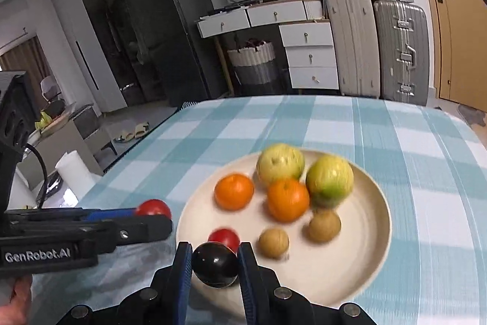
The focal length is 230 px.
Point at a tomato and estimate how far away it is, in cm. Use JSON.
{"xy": [153, 207], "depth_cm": 17.1}
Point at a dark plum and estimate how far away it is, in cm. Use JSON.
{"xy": [215, 265], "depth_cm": 11.3}
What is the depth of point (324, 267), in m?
0.17
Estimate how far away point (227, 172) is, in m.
0.27
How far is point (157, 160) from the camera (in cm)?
39.8
